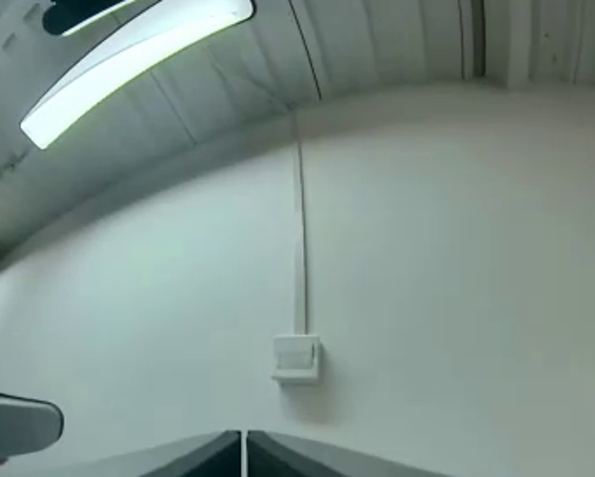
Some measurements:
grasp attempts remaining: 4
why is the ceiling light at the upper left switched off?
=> It isn't off; the light at the upper left is lit.
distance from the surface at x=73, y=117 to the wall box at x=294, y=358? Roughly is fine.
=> Approx. 1334 millimetres
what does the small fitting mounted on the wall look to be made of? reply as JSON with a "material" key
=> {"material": "plastic"}
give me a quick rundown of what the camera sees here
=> The view looks up at a plain pale wall meeting a light panelled ceiling, with strong wide-angle distortion. A small white box is mounted on the wall with a straight conduit running up from it, and a bright light fixture is at the upper left. Dark gripper fingertips show at the bottom edge, and a grey rounded object pokes in at the lower left.
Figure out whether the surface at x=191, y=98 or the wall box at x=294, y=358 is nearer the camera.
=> The wall box at x=294, y=358
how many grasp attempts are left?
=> 4 grasp attempts
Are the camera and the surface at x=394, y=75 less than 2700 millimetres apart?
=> Yes
